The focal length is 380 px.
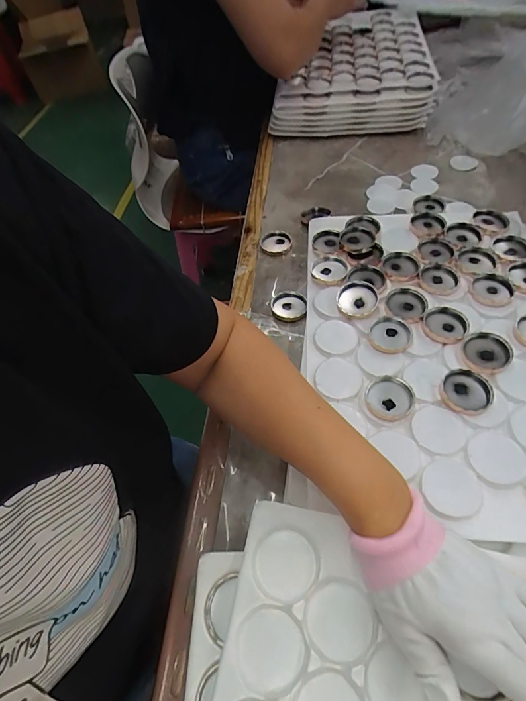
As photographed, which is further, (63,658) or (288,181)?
(288,181)

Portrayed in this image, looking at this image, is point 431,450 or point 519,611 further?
point 431,450

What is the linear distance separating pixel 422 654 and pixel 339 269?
40.2cm

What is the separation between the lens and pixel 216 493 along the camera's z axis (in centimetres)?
38.3

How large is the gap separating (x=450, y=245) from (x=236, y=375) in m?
0.37

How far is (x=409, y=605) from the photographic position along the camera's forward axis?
242 mm

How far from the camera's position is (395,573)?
250 millimetres

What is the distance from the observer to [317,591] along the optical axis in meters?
0.30

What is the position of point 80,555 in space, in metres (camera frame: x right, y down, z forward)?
(-0.108, 0.121, 0.224)

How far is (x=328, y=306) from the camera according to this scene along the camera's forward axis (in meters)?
0.47

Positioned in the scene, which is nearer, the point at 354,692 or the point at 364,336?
the point at 354,692

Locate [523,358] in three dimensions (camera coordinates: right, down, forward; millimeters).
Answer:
(281, 8, 411)

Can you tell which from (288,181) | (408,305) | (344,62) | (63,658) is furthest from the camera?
(344,62)

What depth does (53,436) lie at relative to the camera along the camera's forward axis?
211 mm

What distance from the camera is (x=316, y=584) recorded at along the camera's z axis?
30.0 centimetres

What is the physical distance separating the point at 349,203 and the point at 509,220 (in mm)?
250

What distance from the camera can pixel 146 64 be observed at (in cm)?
82.4

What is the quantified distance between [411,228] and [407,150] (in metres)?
0.30

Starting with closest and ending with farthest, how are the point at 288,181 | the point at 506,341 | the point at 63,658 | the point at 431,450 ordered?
the point at 63,658
the point at 431,450
the point at 506,341
the point at 288,181

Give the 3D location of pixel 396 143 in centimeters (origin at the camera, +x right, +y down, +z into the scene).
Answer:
(25.7, -39.9, 73.1)

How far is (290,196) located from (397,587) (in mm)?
608

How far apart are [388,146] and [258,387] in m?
0.65

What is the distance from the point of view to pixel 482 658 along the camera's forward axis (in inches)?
9.00
